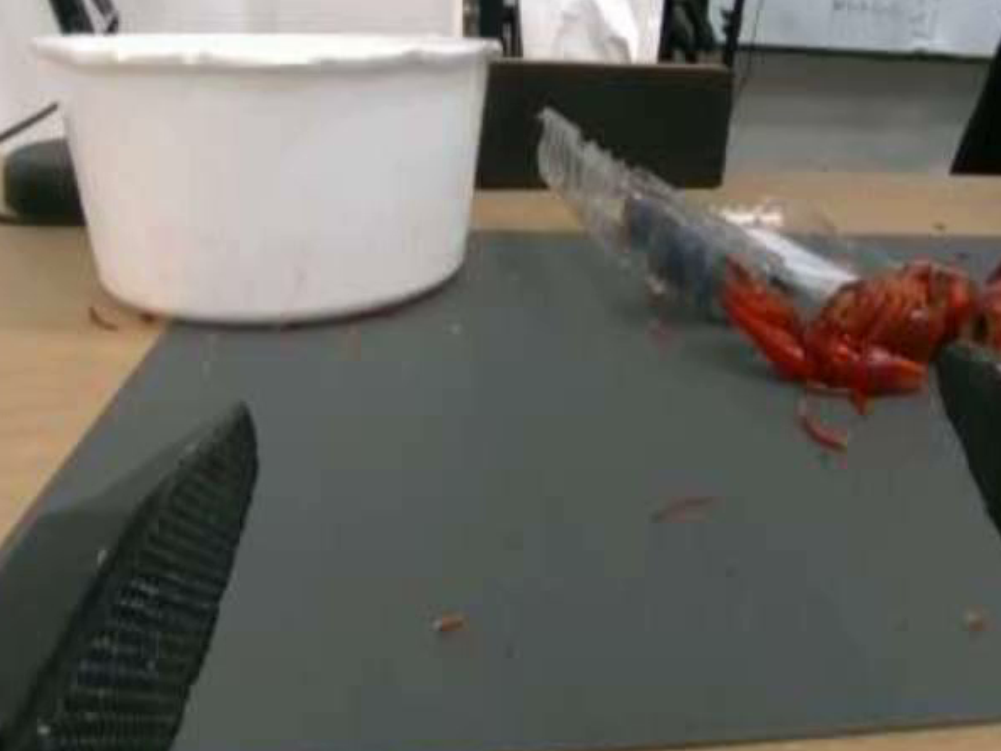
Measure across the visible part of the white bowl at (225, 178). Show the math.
Physical span ≈ 17.8 cm
Edge pixels: (78, 178), (473, 178)
Span in the image = 473 - 78 = 395 px
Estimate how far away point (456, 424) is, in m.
0.295
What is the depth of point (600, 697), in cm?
18.3
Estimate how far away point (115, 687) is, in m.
0.080
